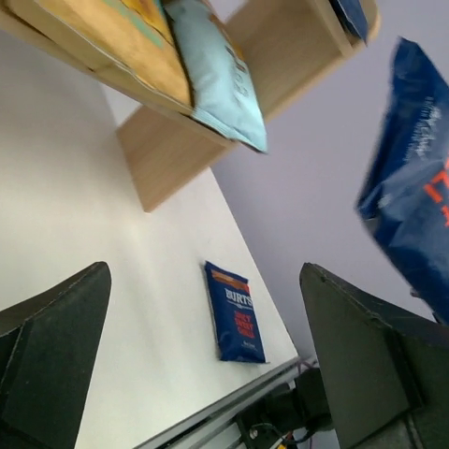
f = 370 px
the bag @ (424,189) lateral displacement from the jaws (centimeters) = right 12.2
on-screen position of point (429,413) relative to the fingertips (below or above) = below
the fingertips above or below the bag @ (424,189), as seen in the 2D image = below
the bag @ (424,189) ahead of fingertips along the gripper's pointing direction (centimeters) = 7.0
